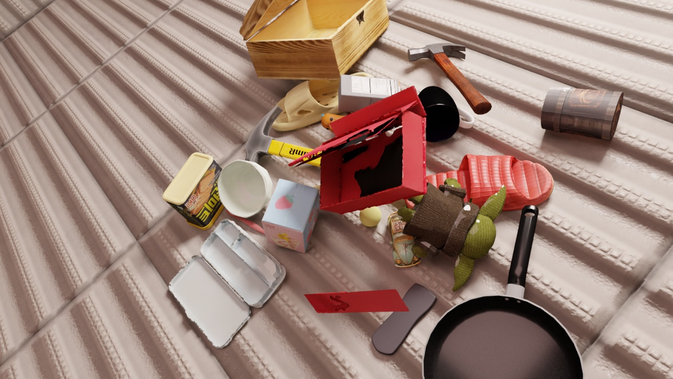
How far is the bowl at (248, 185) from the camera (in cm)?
98.9
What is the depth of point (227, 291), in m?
0.897
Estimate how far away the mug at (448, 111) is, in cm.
92.9
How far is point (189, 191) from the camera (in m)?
0.984
